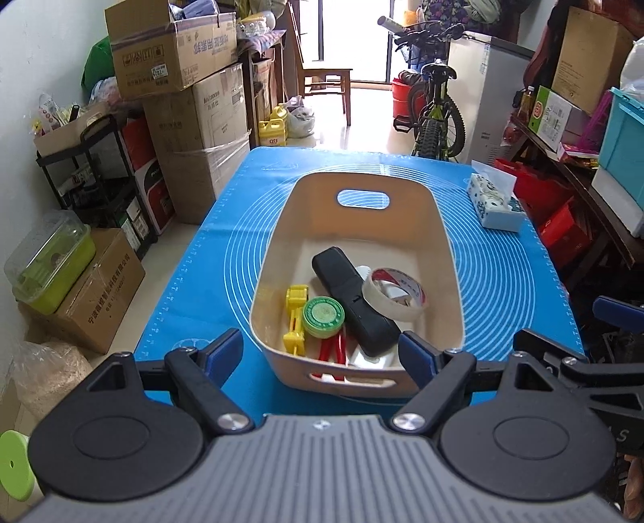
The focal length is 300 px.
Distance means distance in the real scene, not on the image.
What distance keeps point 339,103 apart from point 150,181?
1.825 metres

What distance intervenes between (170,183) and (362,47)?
266.7cm

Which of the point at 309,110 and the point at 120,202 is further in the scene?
the point at 309,110

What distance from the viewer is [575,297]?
2.426 feet

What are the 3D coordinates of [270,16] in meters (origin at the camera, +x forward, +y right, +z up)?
(1.292, -0.314, 1.451)

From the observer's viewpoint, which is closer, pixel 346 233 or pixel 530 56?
pixel 346 233

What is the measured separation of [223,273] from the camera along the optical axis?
460 mm

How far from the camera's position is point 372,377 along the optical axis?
9.81 inches

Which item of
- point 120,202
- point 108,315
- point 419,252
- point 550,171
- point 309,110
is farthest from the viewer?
point 309,110

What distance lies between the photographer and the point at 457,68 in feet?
4.917

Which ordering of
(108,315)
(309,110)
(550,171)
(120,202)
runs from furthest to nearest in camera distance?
(309,110) > (550,171) > (120,202) > (108,315)

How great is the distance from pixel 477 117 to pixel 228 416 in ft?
5.752

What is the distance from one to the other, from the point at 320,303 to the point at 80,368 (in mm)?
835

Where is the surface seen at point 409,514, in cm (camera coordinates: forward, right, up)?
(3.4, 1.4, -4.0)

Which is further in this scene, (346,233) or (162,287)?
(162,287)

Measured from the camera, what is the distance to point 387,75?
2754mm

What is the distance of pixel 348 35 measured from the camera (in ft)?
8.135

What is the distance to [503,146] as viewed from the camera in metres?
1.261

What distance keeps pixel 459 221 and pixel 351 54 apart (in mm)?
3015

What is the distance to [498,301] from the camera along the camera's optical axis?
0.417 metres

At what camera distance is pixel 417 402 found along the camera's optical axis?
66 mm

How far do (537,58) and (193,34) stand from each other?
1.422 metres

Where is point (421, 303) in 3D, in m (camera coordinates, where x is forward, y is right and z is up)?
(0.340, 0.116, -0.046)
